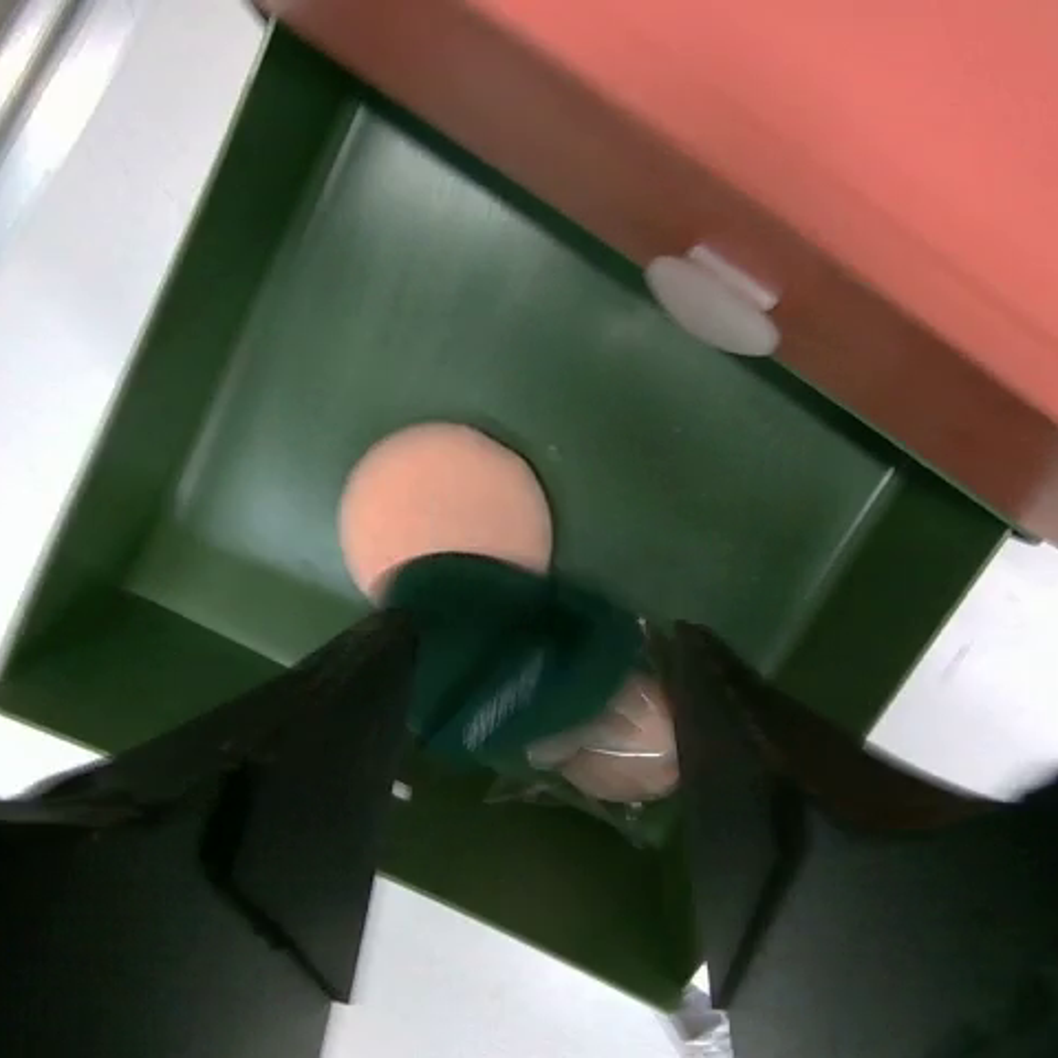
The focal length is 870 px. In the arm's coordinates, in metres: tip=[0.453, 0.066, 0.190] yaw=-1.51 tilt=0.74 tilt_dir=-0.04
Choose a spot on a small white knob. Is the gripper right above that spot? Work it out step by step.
Small white knob: at (706, 292)
Going straight down, the gripper lands at: (534, 630)
Gap right in the picture ≈ 0.023 m
Gap up in the picture ≈ 0.055 m
Picture right, in the arm's axes = (cos(yaw), sin(yaw)) = (cos(-1.51), sin(-1.51)) = (0.061, -0.998)
Picture up, in the arm's axes = (-sin(yaw), cos(yaw)) = (0.998, 0.061)
Move = gap right × picture right + gap up × picture up = 0.023 × (0.061, -0.998) + 0.055 × (0.998, 0.061) = (0.056, -0.020) m
New position = tip + move = (0.453, 0.066) + (0.056, -0.020) = (0.509, 0.046) m
Distance to move = √(0.056² + (-0.020)²) = 0.059 m
Lined up (within 0.02 m)? 0.059 ≥ 0.02, so no
